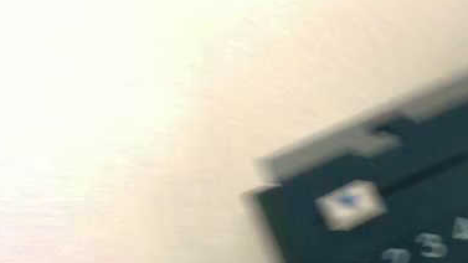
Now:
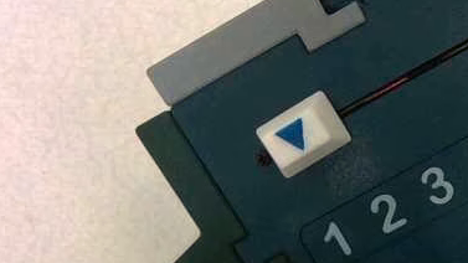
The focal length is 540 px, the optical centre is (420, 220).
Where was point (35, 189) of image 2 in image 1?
[136, 247]
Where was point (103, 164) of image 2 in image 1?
[190, 233]
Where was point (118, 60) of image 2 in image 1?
[216, 162]
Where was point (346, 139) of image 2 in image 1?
[378, 210]
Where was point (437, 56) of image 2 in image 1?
[437, 166]
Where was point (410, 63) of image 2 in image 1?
[420, 169]
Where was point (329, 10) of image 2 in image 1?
[375, 136]
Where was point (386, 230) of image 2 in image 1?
out of view
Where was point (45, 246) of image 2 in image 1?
out of view
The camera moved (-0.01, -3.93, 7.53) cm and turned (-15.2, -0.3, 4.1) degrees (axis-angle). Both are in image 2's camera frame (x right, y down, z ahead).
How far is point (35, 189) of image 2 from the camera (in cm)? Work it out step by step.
In image 1: (136, 247)
Lens distortion: too large to triangulate
Estimated depth ≈ 21.8 cm
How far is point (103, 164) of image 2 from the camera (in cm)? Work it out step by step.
In image 1: (190, 233)
Lens distortion: small
Corrected for the turn = (190, 233) rotated by (15.2, 0.3, -4.1) degrees = (184, 104)
Shift in x = 184 − 103 = 81 px
Pixels from centre = 184 − 420 = -236 px
Depth = (focal length × move right − pixels from centre × move ahead) ÷ shift = (540 × (-0.01) − (-236) × 7.53) ÷ 81 = (-5.4 − (-1777.08)) ÷ 81 = 1771.68 ÷ 81 = 21.9 cm
